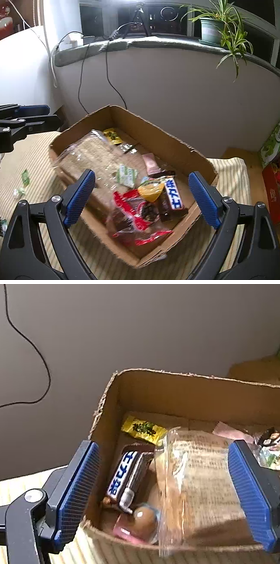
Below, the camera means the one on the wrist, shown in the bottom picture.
> Need to know the nearer one: pixel <272, 453> or pixel <237, 476>.
pixel <237, 476>
> Of pixel <80, 424> and the small brown-capped bottle located at <145, 521>, which one is farther from the camera?
pixel <80, 424>
> Checking: how far is pixel <101, 468> from my camera right now (mm)? No need to be exact.
236 millimetres
